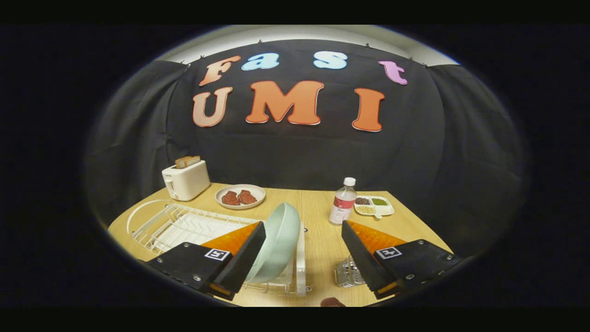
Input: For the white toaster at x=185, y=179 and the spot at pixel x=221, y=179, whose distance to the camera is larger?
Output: The spot at pixel x=221, y=179
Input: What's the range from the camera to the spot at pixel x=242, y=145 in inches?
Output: 26.5 in
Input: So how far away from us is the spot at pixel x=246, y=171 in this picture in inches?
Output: 28.3 in
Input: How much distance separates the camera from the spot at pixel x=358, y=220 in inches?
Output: 18.0 in
